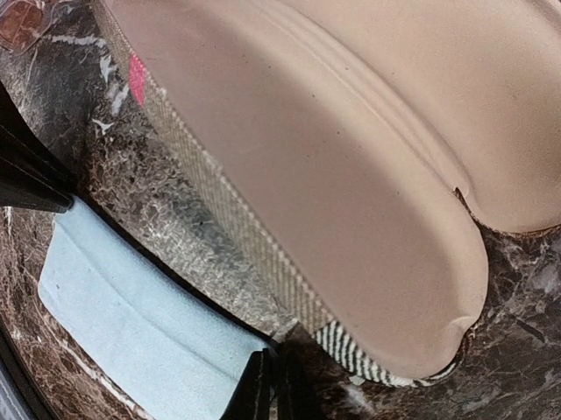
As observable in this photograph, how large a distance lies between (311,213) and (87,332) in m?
0.134

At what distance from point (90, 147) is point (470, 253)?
16.1 centimetres

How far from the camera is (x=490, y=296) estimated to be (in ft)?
0.257

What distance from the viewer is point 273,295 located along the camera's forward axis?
3.90 inches

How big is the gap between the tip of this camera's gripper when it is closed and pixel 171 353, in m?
0.045

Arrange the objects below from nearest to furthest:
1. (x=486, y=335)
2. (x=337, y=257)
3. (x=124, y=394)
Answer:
1. (x=337, y=257)
2. (x=486, y=335)
3. (x=124, y=394)

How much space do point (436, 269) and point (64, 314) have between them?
6.68 inches

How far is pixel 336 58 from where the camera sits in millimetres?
86

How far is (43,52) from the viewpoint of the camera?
0.515 feet

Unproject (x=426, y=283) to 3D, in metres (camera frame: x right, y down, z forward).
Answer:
(0.037, 0.017, 0.064)

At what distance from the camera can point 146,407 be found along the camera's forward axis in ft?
0.368

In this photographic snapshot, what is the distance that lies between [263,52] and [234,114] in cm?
4.0

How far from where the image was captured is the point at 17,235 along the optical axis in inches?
5.83

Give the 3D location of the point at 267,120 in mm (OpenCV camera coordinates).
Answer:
(-1, -24, 78)

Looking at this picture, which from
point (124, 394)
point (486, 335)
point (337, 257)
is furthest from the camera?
point (124, 394)

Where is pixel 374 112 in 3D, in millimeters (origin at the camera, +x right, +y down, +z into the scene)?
(31, -29, 83)

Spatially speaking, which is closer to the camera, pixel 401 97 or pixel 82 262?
pixel 401 97

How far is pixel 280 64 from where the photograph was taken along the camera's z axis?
0.302ft

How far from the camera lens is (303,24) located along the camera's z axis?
3.57 inches

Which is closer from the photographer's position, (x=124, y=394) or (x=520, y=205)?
(x=520, y=205)

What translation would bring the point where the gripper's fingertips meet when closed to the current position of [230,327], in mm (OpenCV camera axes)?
(-16, -9, 9)

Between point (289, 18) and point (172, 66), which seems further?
point (289, 18)

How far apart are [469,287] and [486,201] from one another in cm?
2.6

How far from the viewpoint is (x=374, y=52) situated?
0.274ft

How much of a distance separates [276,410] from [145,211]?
0.094 m

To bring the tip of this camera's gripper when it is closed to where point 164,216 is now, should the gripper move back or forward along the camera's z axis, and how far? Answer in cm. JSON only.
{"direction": "forward", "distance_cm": 1.9}

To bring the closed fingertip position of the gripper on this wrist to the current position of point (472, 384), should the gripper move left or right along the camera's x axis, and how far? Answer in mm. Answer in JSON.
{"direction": "right", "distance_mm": 70}
